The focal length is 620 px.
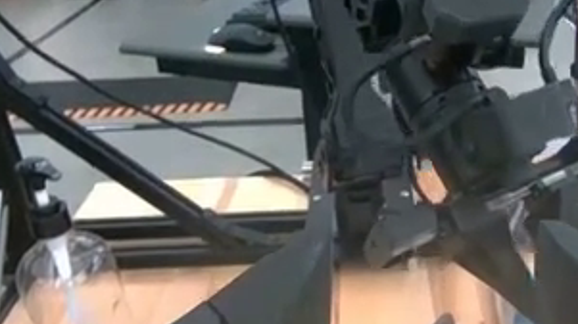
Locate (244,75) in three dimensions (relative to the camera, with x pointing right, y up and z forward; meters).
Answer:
(-0.074, 0.152, 1.111)

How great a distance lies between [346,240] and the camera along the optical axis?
0.678 meters

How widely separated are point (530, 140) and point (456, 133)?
1.84 inches

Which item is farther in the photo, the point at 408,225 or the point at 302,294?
the point at 408,225

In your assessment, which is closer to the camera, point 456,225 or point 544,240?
point 544,240

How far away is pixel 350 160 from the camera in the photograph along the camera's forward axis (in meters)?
0.603

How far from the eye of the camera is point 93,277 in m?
0.555

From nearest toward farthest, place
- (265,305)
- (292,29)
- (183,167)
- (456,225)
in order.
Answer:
1. (265,305)
2. (456,225)
3. (292,29)
4. (183,167)

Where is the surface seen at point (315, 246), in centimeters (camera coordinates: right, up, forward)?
(0.4, -1.3, 9.4)

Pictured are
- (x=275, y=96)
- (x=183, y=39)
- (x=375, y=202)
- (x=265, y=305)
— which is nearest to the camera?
(x=265, y=305)

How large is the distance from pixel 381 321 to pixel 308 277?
0.542 meters

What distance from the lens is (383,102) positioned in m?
0.593

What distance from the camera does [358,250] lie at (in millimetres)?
680

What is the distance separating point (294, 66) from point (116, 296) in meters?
0.560

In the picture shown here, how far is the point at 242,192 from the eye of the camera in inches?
32.34

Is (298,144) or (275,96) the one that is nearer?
(298,144)

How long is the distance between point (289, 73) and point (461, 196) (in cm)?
73.5

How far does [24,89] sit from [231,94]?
2.682 meters

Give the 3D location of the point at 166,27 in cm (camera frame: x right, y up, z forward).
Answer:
(-23.9, 26.8, 127.4)

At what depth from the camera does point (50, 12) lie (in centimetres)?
489.6

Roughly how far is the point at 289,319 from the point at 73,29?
471.5 cm

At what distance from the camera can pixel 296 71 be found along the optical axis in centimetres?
105.6

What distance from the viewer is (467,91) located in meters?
0.370
